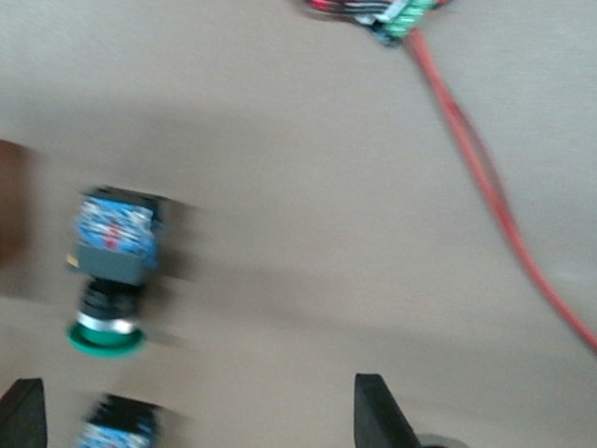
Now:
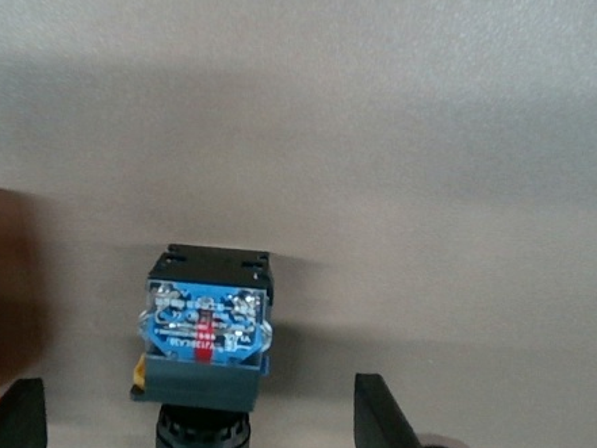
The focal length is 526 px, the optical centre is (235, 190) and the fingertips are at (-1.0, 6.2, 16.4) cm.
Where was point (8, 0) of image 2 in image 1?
[27, 30]
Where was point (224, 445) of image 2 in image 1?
[119, 306]
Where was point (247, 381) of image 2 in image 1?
[135, 264]
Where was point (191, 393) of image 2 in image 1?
[101, 269]
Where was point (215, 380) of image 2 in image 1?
[116, 262]
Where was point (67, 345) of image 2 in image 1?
[38, 245]
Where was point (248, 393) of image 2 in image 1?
[135, 273]
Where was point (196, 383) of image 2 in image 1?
[105, 263]
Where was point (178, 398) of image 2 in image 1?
[93, 272]
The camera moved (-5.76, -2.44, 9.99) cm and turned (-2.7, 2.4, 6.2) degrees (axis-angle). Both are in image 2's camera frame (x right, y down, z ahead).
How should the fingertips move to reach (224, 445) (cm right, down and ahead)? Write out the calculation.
Same point in image 1: (119, 306)
Lens distortion: small
With the camera's turn undone = (119, 306) rotated by (2.7, -2.4, -6.2) degrees = (109, 294)
Shift in y = 294 − 445 = -151 px
Pixels from centre = 294 − 190 = 104 px
Depth = (focal length × move down − pixels from centre × move ahead) ÷ shift = (526 × (-2.44) − 104 × 9.99) ÷ (-151) = (-1283.44 − 1038.96) ÷ (-151) = -2322.4 ÷ (-151) = 15.4 cm
Right of the camera = (x − centre x) × depth ÷ focal length = (224 − 235) × 15.4 ÷ 526 = -0.3 cm
Down from the camera = (y − centre y) × depth ÷ focal length = (445 − 190) × 15.4 ÷ 526 = 7.5 cm
Offset = (right, down, depth) − fingertips = (-0.3, 7.5, 15.4) − (-1.0, 6.2, 16.4) = (0.7, 1.3, -1.0) cm
Would closing now pinch that exact spot? maybe
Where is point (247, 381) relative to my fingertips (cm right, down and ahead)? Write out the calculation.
Same point in image 1: (135, 264)
Lens distortion: small
With the camera's turn undone = (135, 264) rotated by (2.7, -2.4, -6.2) degrees = (120, 251)
Shift in y = 251 − 381 = -130 px
Pixels from centre = 251 − 190 = 61 px
Depth = (focal length × move down − pixels from centre × move ahead) ÷ shift = (526 × (-2.44) − 61 × 9.99) ÷ (-130) = (-1283.44 − 609.39) ÷ (-130) = -1892.83 ÷ (-130) = 14.6 cm
Right of the camera = (x − centre x) × depth ÷ focal length = (247 − 235) × 14.6 ÷ 526 = 0.3 cm
Down from the camera = (y − centre y) × depth ÷ focal length = (381 − 190) × 14.6 ÷ 526 = 5.3 cm
Offset = (right, down, depth) − fingertips = (0.3, 5.3, 14.6) − (-1.0, 6.2, 16.4) = (1.3, -0.9, -1.8) cm
Would closing now pinch that exact spot? maybe
